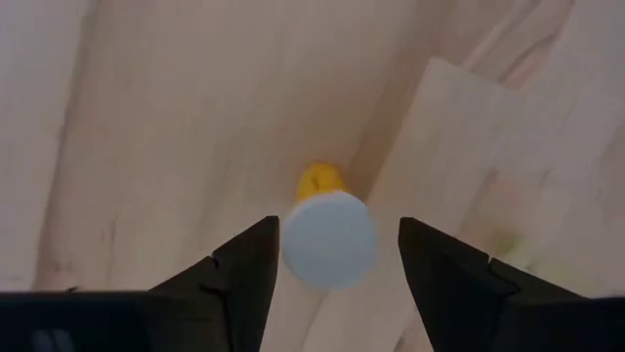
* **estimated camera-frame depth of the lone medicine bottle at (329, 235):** 8.5 centimeters.
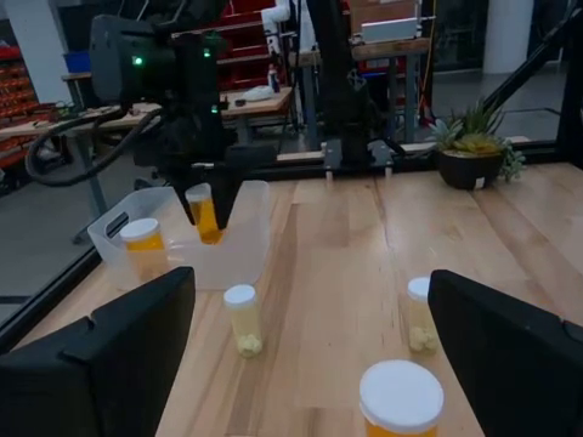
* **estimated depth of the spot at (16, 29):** 388.6 centimeters.
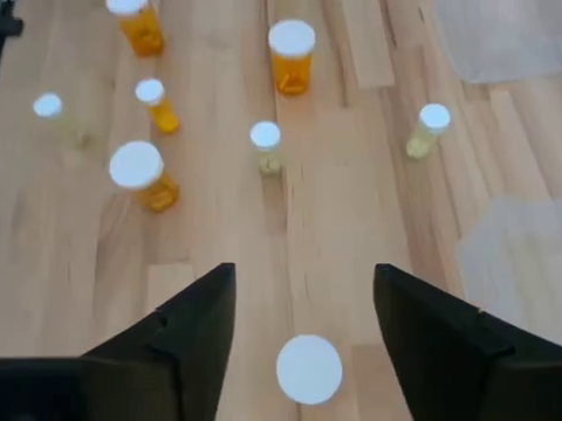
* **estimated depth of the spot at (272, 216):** 37.1 centimeters.
